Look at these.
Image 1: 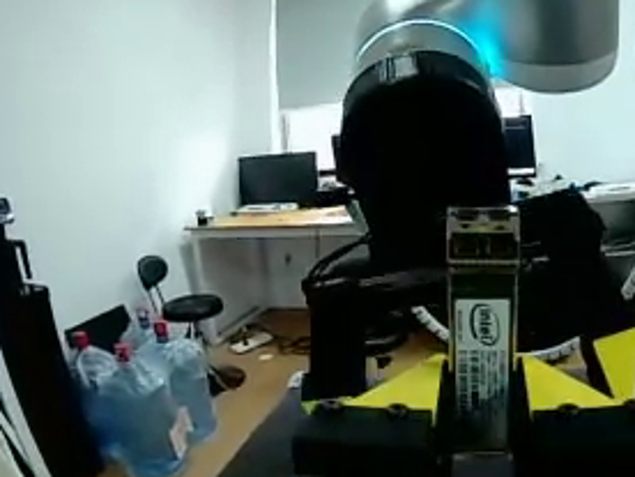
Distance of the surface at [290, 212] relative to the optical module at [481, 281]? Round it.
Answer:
2.9 m
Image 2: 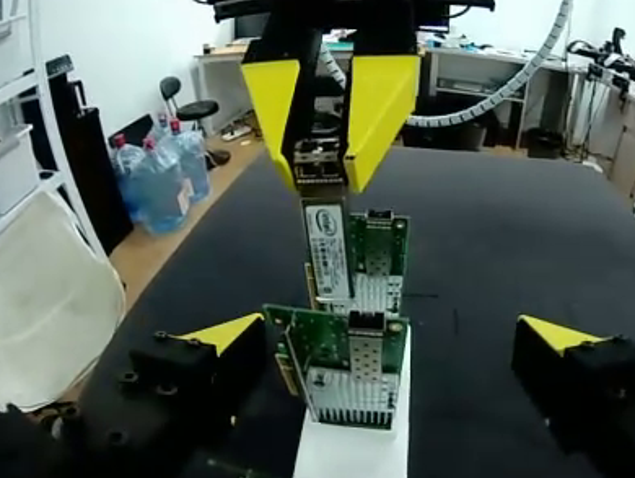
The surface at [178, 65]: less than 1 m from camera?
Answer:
nope
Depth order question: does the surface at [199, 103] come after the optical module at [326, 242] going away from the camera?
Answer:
yep
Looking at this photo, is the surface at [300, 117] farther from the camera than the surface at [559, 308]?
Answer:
nope
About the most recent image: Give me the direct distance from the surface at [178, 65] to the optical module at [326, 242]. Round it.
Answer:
2.8 m
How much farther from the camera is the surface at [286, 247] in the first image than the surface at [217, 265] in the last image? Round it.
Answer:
3.0 m
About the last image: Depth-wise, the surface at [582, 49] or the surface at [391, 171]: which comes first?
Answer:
the surface at [391, 171]
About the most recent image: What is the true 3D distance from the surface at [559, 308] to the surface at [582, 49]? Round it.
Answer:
2.3 m
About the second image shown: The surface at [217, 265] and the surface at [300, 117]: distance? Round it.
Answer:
0.3 m
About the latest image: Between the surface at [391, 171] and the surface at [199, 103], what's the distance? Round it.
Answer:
2.2 m
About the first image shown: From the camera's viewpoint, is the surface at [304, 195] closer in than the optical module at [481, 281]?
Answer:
nope
